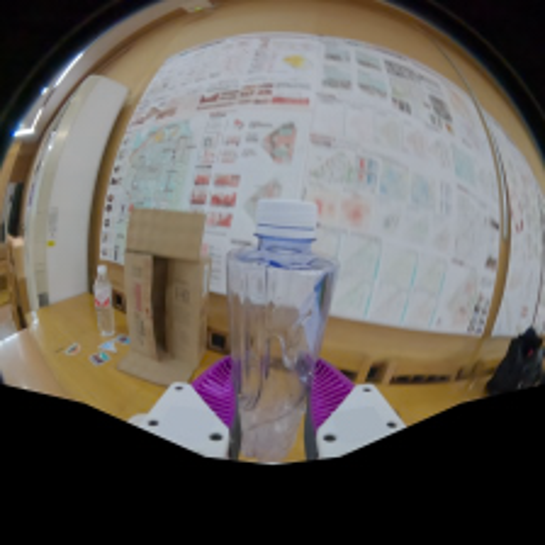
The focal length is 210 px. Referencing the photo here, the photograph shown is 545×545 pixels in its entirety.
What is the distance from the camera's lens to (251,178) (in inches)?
22.43

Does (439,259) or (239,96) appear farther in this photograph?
(239,96)

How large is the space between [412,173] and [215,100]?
705 mm

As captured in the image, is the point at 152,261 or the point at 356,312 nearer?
the point at 152,261

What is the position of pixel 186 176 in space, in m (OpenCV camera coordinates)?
(-0.285, -0.314, 0.609)

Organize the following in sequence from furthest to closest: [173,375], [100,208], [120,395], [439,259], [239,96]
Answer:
[100,208], [239,96], [439,259], [173,375], [120,395]

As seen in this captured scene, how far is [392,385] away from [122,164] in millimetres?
1345

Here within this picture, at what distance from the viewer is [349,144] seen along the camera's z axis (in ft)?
1.66

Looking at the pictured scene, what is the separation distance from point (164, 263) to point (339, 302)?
47.9cm

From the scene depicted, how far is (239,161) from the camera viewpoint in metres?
0.57

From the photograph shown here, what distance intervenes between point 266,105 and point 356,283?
0.62 metres

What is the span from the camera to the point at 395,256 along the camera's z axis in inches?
20.67

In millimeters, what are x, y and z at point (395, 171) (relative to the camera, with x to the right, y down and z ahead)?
(354, -290, 489)

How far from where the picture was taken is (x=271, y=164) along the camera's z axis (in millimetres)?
554

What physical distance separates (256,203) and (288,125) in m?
0.27

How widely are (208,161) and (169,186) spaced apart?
0.17m

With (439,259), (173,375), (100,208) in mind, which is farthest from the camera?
(100,208)

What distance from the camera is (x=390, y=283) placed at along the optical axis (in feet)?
1.76

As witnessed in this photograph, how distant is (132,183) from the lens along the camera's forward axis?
0.66 metres

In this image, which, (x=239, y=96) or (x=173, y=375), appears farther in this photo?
(x=239, y=96)

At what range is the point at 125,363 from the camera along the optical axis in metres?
0.42

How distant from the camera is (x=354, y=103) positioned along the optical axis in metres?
0.47

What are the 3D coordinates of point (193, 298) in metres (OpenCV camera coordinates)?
(-0.189, 0.063, 0.481)
